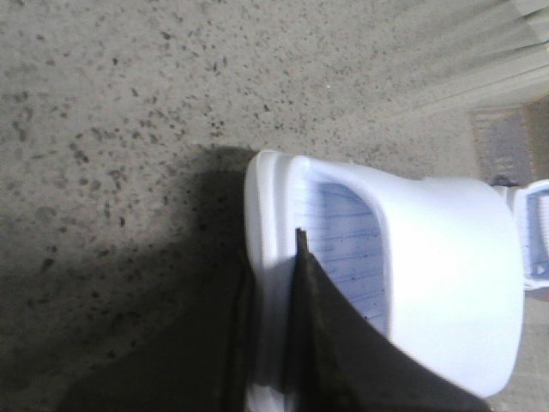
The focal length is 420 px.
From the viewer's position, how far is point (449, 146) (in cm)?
33.2

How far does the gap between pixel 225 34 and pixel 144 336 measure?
0.110 metres

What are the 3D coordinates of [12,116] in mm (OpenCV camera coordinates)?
(-62, -17, 101)

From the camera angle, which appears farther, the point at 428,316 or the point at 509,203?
the point at 509,203

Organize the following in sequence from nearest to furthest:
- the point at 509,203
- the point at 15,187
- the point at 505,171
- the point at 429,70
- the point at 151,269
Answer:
the point at 15,187 < the point at 151,269 < the point at 429,70 < the point at 509,203 < the point at 505,171

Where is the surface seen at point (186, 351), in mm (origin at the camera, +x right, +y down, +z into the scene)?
(-14, 27, 68)

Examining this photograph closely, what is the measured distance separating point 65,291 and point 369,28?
224 mm

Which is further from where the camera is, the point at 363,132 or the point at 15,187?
the point at 363,132

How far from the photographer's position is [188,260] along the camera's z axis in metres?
0.131

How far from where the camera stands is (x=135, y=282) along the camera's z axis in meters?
0.117

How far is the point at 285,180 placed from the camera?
12.8 cm

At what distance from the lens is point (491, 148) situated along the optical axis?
16.82 inches

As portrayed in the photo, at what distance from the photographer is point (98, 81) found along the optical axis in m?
0.119

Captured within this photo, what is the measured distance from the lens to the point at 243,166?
15.6 cm

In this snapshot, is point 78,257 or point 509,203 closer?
point 78,257

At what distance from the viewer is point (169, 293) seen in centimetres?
12.5

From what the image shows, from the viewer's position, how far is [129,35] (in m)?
0.129

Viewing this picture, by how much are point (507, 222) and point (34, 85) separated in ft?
0.698

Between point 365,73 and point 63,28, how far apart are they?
0.563 ft

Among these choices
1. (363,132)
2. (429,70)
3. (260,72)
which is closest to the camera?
(260,72)

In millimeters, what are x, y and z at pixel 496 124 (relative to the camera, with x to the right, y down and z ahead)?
(239, -67, 458)

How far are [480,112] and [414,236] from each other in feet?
1.010

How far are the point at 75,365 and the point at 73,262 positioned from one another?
0.081 feet
